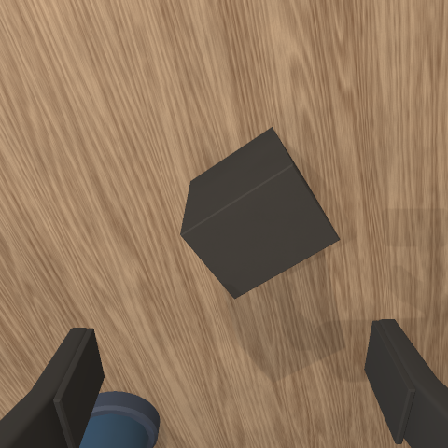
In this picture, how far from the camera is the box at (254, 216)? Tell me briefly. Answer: Estimated at 215 mm.
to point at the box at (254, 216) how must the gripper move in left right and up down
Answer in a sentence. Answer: I'd say 13 mm right and 5 mm up.
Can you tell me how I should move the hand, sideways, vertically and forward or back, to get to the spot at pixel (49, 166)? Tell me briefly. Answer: Estimate: 136 mm left, 7 mm up and 186 mm forward.
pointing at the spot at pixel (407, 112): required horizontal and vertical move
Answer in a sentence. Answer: The move is 131 mm right and 46 mm up.
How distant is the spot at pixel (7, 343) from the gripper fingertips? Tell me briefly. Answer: About 329 mm.
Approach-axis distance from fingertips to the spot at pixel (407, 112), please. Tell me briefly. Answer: 190 mm more.
